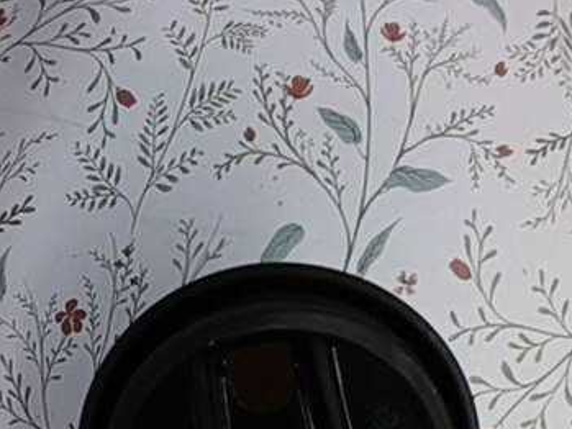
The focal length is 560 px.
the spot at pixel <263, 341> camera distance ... 0.103 meters.
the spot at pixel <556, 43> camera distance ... 0.264 meters.
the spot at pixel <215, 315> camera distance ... 0.104 meters.
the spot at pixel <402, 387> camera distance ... 0.103 meters.
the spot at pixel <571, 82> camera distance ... 0.259 meters.
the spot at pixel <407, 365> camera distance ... 0.103 meters.
